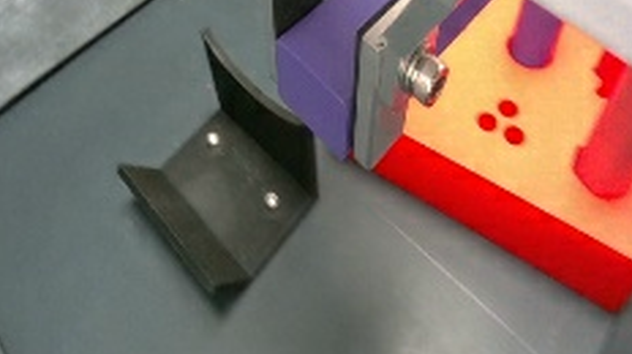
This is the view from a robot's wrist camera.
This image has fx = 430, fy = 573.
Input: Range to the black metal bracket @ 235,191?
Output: 35.2 cm
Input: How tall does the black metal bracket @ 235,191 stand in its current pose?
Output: 5.7 cm
